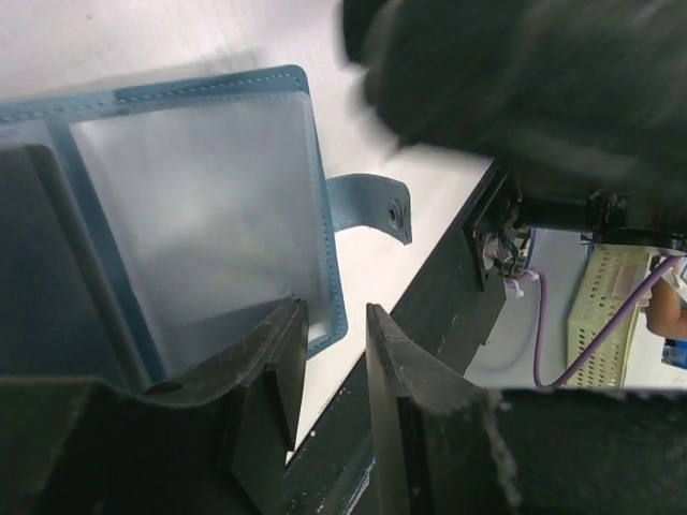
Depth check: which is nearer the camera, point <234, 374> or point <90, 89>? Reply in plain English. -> Point <234, 374> is nearer the lens.
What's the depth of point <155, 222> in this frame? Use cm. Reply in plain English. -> That's 12.2 centimetres.
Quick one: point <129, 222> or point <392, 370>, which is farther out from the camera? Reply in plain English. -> My answer is point <129, 222>.
